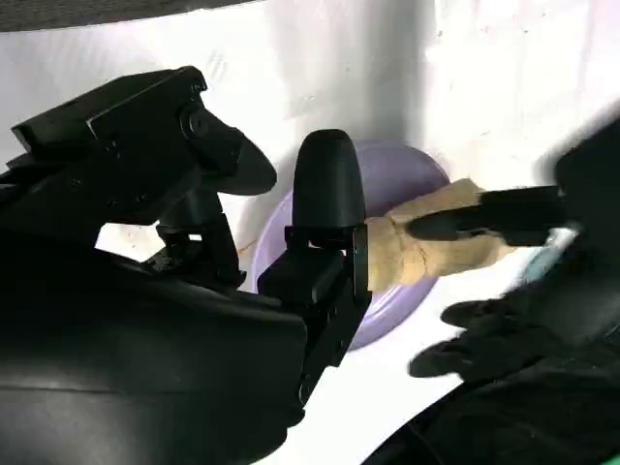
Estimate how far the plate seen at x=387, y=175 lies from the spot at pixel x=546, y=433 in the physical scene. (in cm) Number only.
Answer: 72.2
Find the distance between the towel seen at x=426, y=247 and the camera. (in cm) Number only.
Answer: 27.7
